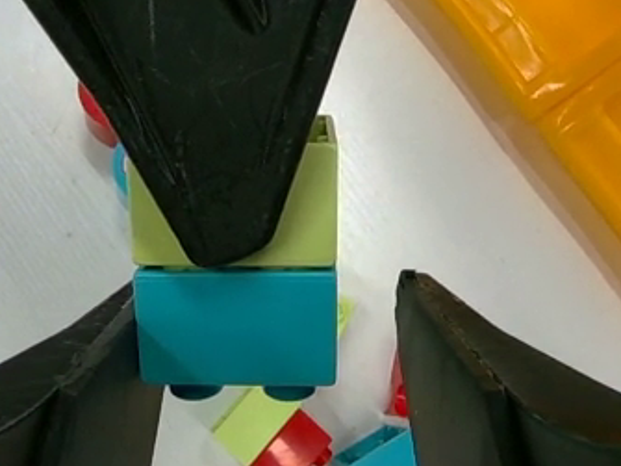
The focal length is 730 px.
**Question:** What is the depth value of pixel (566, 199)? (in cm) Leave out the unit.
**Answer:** 37.8

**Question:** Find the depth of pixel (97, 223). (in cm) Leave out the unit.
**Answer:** 33.1

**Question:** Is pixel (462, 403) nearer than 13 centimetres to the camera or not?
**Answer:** Yep

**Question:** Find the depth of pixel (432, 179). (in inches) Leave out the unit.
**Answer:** 14.4

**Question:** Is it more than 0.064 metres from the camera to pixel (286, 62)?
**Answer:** Yep

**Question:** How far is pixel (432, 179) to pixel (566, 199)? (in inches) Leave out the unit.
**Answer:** 2.8

